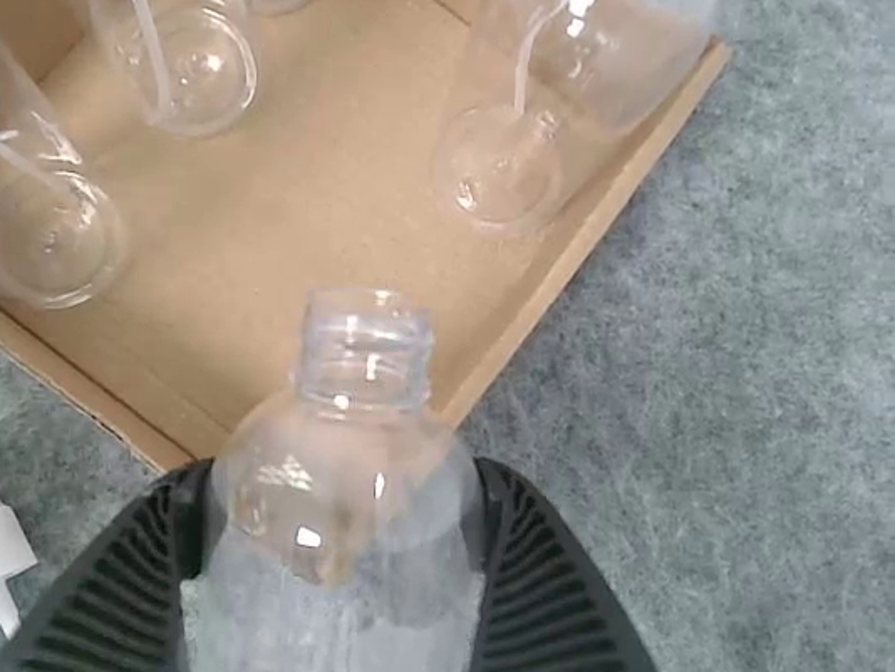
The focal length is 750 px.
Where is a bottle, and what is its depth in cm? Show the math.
Position in the image: (342, 589)
Edge pixels: (208, 527), (480, 527)
Apparent size = 480 - 208 = 272 px
True size ≈ 4.4 cm
Distance = focal length · true size / apparent size = 750 · 4.4 / 272 = 12.1 cm
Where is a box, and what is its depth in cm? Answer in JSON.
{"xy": [309, 198], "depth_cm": 22.2}
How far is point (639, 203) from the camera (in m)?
0.231
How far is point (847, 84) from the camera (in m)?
0.241
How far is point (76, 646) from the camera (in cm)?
8.8
